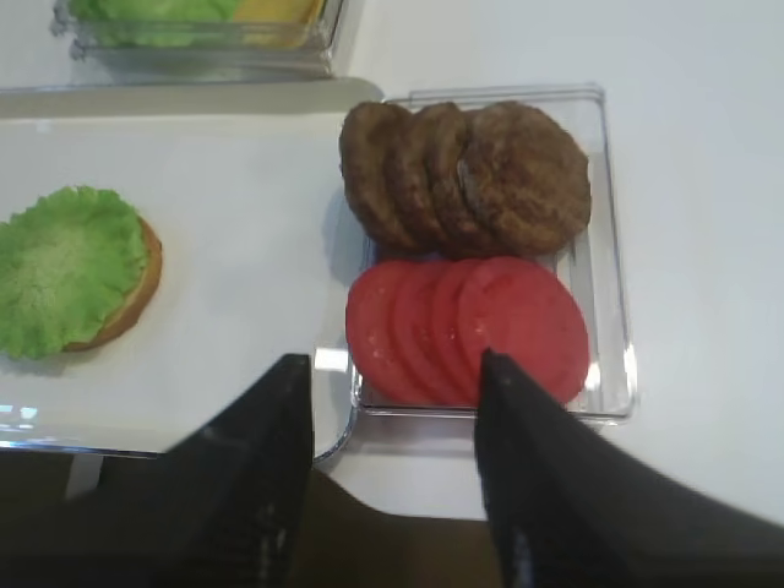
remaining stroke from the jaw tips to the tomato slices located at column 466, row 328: 16.2 cm
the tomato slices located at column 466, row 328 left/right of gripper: right
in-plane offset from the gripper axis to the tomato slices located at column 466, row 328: right 3.7 cm, down 6.6 cm
